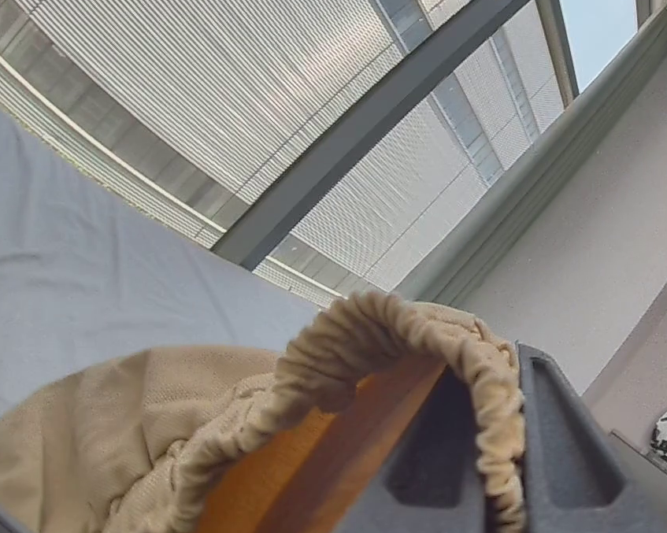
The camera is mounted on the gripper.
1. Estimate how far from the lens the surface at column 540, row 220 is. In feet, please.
6.7 feet.
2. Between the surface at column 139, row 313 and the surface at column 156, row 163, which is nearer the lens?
The surface at column 139, row 313.
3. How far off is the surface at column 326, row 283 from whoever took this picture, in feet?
5.8 feet.
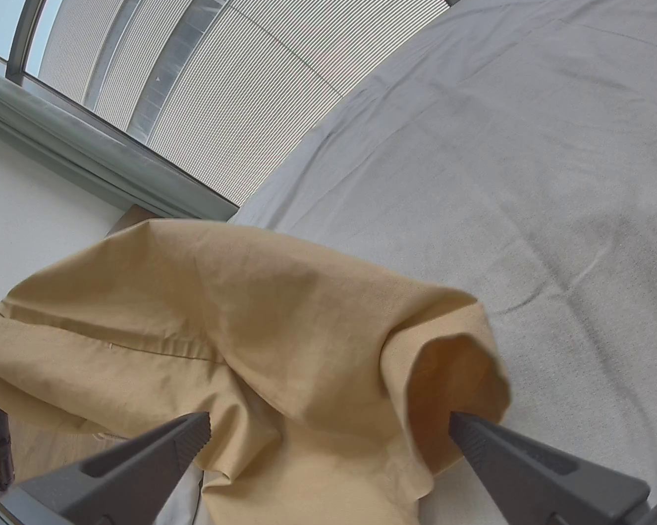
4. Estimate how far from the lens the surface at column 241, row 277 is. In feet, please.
0.4 feet.
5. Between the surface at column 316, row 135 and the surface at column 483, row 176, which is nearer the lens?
The surface at column 483, row 176.
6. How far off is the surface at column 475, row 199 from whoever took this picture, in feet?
0.6 feet.
